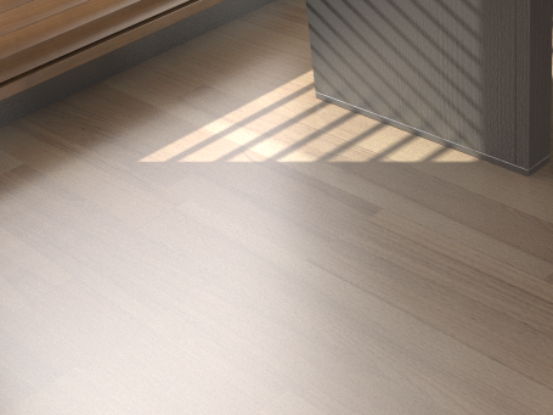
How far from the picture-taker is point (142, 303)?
129 cm

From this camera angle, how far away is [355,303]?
1.25 m

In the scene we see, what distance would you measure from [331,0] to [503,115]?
319 mm

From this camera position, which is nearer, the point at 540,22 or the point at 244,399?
the point at 244,399

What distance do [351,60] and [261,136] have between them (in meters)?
0.17

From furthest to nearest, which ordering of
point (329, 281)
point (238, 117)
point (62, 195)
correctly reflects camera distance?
point (238, 117) → point (62, 195) → point (329, 281)

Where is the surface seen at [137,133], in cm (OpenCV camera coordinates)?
(-21, -11, 166)

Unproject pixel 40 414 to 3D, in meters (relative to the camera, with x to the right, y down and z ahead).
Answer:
(-0.25, 0.22, 1.15)

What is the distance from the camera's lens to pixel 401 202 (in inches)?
55.7

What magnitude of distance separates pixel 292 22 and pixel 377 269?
2.56 ft

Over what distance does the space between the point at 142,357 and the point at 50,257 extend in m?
0.26

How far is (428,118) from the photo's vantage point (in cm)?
152

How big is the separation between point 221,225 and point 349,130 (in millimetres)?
286

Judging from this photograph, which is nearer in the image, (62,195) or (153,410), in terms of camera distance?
(153,410)

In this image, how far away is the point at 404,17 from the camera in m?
1.47

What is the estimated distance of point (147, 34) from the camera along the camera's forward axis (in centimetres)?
181

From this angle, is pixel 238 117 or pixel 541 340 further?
pixel 238 117

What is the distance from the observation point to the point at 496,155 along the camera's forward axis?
1.45 metres

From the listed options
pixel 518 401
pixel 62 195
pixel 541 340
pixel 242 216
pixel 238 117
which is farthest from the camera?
pixel 238 117

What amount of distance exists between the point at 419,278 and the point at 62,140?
2.18 ft

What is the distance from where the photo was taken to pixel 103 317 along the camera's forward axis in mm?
1278

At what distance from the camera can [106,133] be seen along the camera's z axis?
1.67 meters

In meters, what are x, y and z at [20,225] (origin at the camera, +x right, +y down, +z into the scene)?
(-0.35, 0.02, 1.47)
